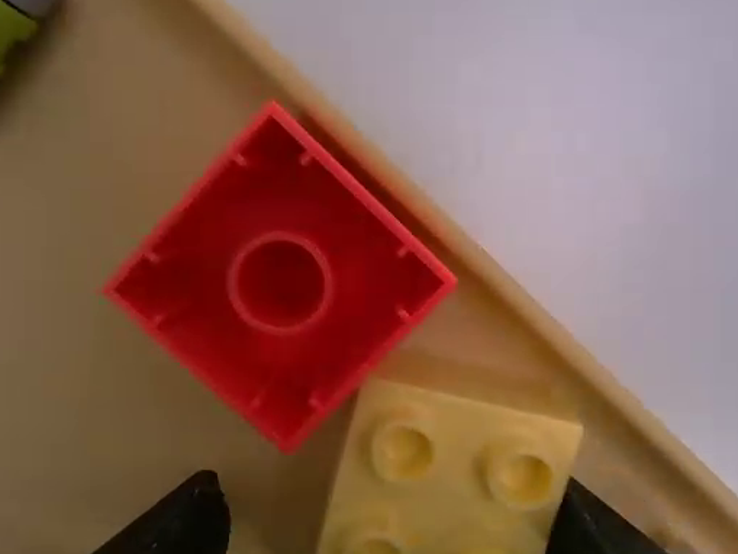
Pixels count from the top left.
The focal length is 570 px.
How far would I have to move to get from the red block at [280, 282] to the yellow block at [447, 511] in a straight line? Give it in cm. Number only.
3.8
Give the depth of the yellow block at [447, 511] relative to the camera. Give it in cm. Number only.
7.4
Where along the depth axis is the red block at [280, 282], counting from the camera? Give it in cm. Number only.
7.7
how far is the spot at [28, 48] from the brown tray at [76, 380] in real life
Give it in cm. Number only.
5.4
